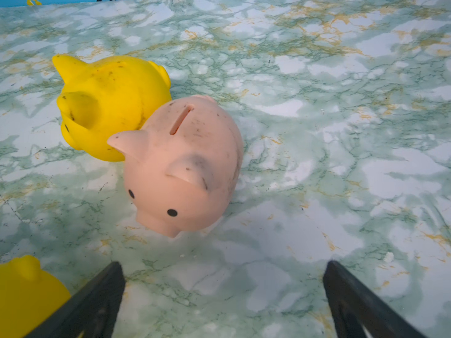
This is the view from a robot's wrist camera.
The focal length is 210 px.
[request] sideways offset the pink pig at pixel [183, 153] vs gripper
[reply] From here, 2.6 cm left.
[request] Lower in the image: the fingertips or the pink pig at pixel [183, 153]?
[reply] In the image, the fingertips appear lower than the pink pig at pixel [183, 153].
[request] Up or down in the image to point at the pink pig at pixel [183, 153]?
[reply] Move up in the image.
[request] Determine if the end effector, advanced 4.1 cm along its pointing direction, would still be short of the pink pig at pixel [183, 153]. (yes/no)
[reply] yes
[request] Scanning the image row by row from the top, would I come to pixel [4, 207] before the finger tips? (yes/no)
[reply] Yes.
